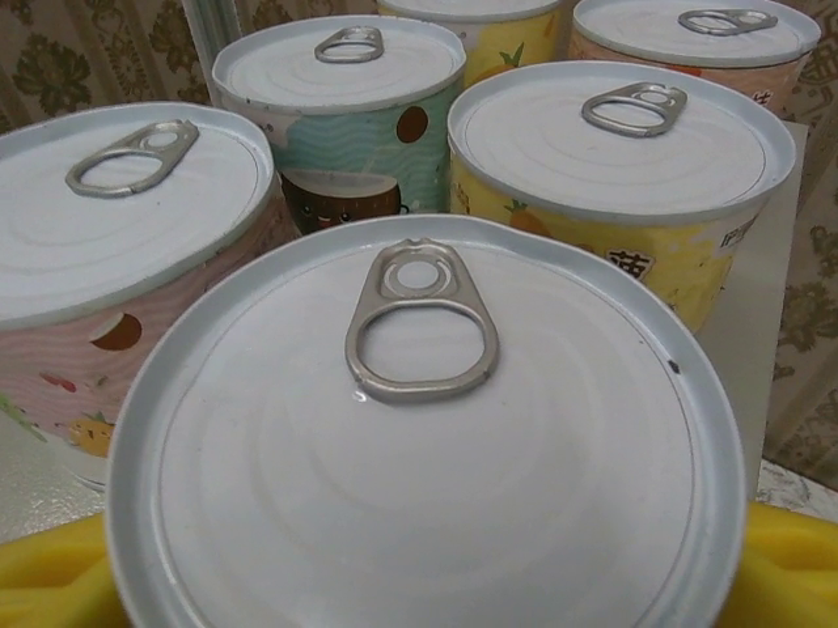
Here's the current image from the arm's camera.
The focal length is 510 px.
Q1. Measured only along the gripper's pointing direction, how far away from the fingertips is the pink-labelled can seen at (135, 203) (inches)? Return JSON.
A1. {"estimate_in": 1.2}

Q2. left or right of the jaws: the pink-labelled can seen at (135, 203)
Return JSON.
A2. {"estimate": "left"}

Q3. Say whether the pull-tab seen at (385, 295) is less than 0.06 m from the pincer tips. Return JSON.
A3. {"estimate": true}

